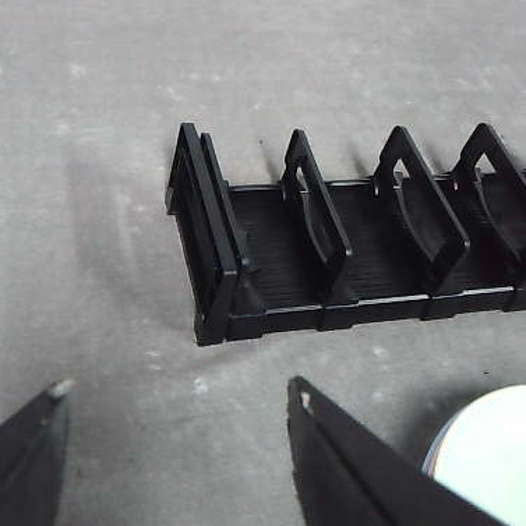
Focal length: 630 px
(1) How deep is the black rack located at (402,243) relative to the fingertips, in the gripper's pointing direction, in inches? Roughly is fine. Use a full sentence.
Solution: The black rack located at (402,243) lies ahead of the gripper tips, along the gripper axis, by 13 in.
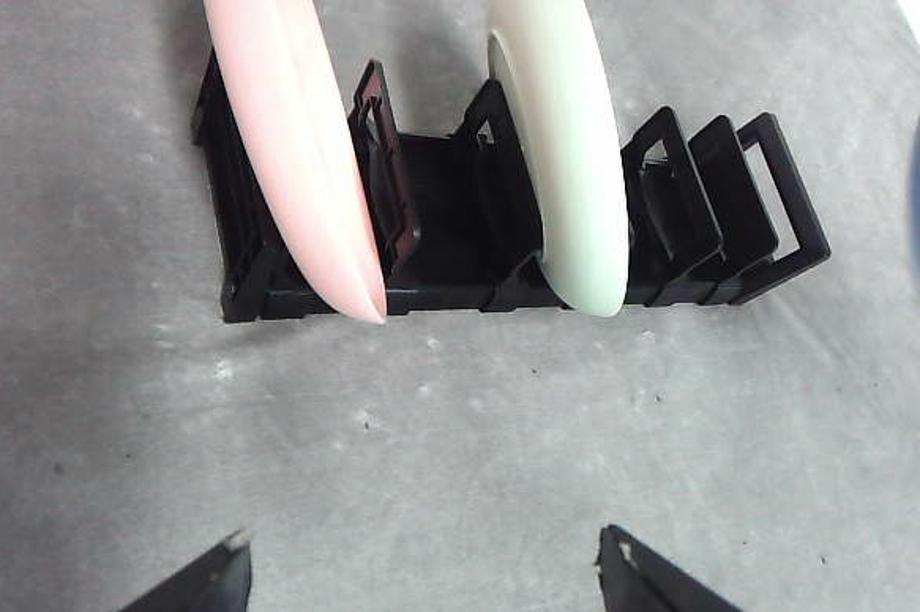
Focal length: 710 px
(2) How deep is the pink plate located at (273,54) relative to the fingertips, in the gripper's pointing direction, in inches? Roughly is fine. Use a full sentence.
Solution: The pink plate located at (273,54) lies ahead of the gripper tips, along the gripper axis, by 6 in.
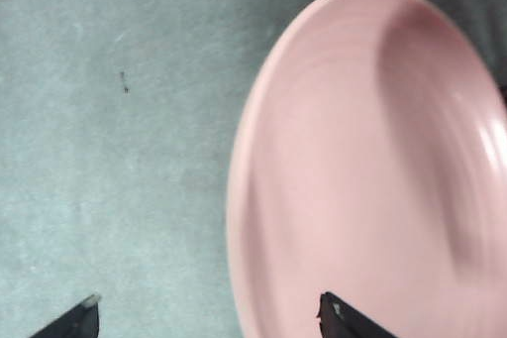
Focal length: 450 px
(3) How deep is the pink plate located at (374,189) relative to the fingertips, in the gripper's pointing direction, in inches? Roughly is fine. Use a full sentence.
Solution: The pink plate located at (374,189) lies ahead of the gripper tips, along the gripper axis, by 5 in.
